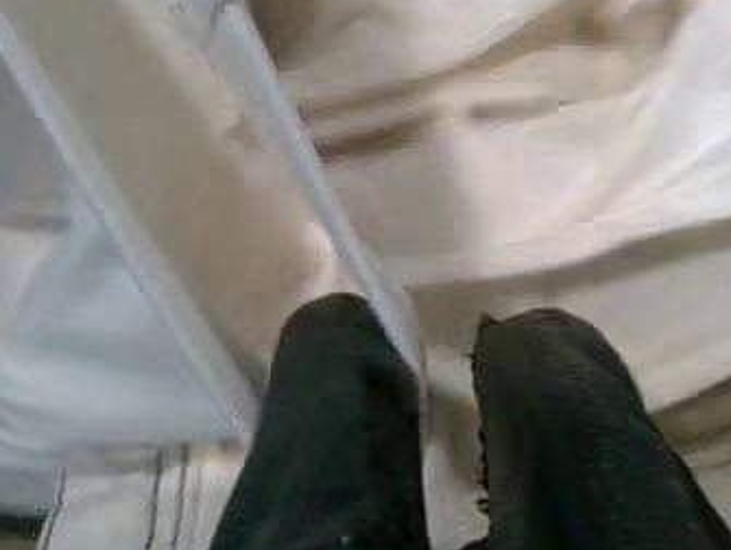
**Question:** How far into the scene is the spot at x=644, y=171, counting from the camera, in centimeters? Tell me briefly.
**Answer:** It's about 13.7 cm away.

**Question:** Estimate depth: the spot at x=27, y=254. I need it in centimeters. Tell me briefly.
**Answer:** The camera is 14.5 cm from the spot at x=27, y=254.

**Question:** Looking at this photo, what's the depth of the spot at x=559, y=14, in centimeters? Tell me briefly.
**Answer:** It's about 15.7 cm away.

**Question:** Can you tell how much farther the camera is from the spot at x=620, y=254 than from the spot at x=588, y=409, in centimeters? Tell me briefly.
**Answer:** Estimated 5.5 cm.

